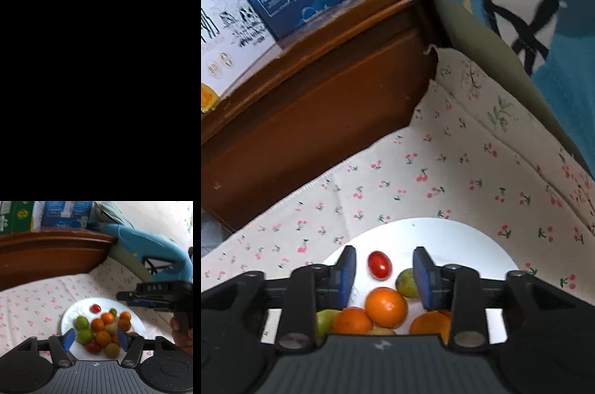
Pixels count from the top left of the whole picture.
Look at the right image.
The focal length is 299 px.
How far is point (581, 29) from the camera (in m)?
0.079
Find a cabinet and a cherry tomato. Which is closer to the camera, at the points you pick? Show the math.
Cabinet: pixel (322, 82), depth ≈ 33.7 cm
Cherry tomato: pixel (379, 265), depth ≈ 23.3 cm
Depths: 23.3 < 33.7
Answer: cherry tomato
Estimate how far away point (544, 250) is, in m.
0.185
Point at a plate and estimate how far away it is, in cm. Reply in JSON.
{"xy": [470, 241], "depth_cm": 21.3}
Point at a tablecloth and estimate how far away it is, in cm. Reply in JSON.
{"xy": [465, 170], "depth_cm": 27.7}
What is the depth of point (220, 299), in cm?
7.2
